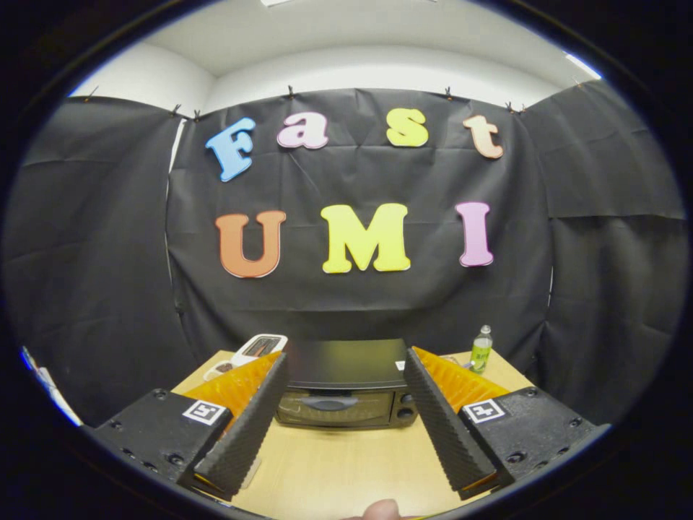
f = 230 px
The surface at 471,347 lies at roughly 92 cm from the camera.
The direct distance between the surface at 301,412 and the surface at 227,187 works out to 108 cm.
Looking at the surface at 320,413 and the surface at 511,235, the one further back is the surface at 511,235.
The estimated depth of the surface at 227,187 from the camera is 97 cm.
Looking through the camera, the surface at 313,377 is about 43 cm away.
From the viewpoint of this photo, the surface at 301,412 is 41 cm away.
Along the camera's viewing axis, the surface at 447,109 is 89 cm out.
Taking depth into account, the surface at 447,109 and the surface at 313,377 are 144 cm apart.
